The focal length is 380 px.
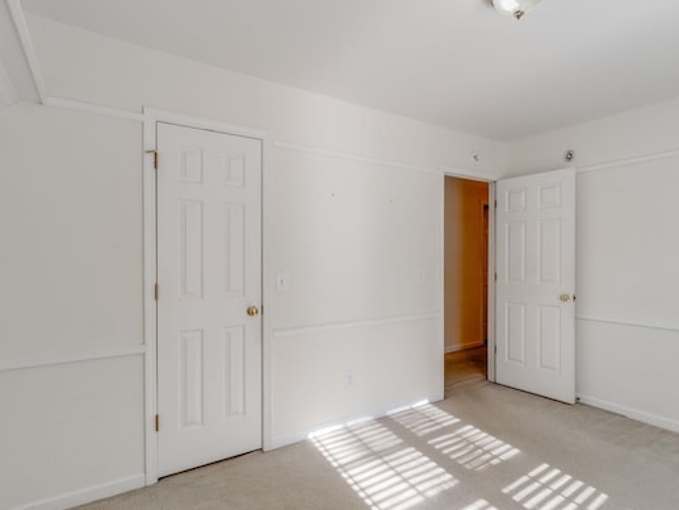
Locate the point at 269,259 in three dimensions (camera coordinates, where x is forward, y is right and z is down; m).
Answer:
(2.73, -0.48, 0.03)

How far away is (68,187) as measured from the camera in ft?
7.13

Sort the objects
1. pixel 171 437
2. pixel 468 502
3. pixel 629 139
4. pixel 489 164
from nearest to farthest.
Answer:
pixel 468 502 < pixel 171 437 < pixel 629 139 < pixel 489 164

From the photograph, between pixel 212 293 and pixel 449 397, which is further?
pixel 449 397

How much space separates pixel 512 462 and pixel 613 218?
88.0 inches

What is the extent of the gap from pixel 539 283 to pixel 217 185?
9.80 ft

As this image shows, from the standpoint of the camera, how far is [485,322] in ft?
18.9

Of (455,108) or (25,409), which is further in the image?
(455,108)

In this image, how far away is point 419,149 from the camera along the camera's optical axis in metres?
3.44

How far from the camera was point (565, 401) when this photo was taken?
3337mm

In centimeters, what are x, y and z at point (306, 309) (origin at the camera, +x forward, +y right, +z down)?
(287, -23, 41)

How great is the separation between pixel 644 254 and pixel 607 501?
6.51ft

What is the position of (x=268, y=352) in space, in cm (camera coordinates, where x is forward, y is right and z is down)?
(271, -48, 68)

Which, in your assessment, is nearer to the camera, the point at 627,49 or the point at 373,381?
the point at 627,49

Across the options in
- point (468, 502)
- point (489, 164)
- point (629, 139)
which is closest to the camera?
point (468, 502)

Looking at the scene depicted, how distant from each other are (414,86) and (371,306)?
172 centimetres

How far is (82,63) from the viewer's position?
2221 millimetres

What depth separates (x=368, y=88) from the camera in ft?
9.19

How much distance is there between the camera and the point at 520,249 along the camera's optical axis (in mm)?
3735

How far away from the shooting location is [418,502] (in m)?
2.06

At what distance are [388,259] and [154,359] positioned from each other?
6.09 ft

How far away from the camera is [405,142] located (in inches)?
132

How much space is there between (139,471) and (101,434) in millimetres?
316
